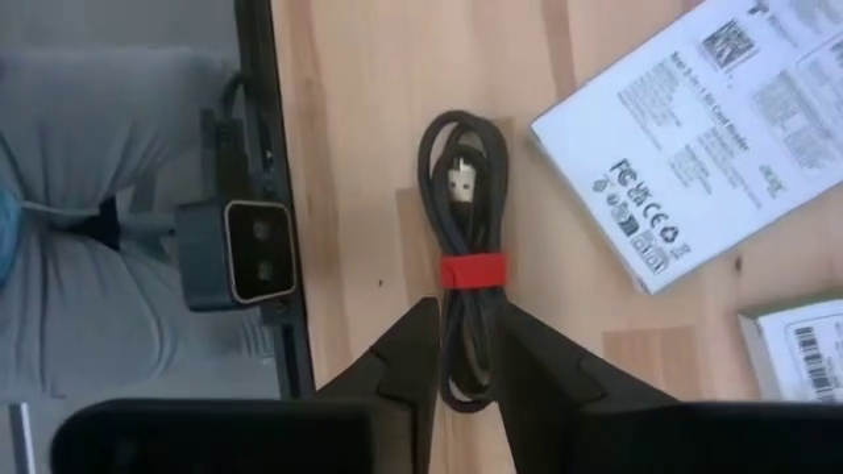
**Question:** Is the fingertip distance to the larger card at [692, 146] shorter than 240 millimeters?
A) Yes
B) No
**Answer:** A)

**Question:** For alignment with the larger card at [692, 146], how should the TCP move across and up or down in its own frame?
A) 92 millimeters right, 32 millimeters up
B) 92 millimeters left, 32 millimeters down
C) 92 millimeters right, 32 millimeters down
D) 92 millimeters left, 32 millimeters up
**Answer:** A)

